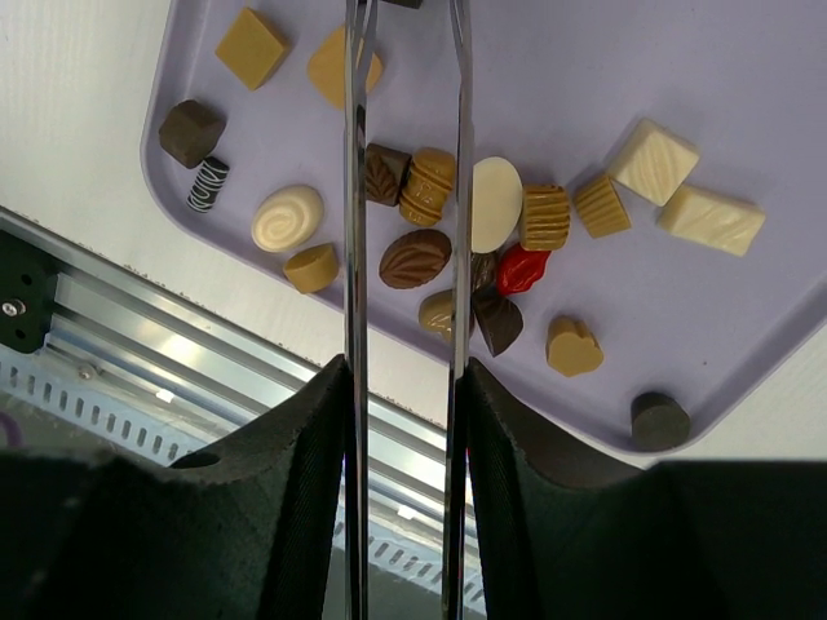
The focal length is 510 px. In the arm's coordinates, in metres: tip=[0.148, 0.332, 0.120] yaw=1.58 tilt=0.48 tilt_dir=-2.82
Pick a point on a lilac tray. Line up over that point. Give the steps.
Lilac tray: at (693, 322)
Spot straight below the gripper: (441, 267)
Offset right in the picture ≈ 0.119 m
Offset up in the picture ≈ -0.026 m
Picture right, in the arm's axes = (cos(yaw), sin(yaw)) = (cos(1.58), sin(1.58)) = (-0.009, 1.000)
Picture up, in the arm's axes = (-sin(yaw), cos(yaw)) = (-1.000, -0.009)
Move = offset right * picture right + offset up * picture up = 0.119 * (-0.009, 1.000) + (-0.026) * (-1.000, -0.009) = (0.025, 0.119) m
Target = tip + move = (0.148, 0.332) + (0.025, 0.119) = (0.173, 0.451) m
Distance to move = sqrt(0.025^2 + 0.119^2) = 0.122 m
Lined up before the move (within 0.02 m)? 0.122 >= 0.02, so no
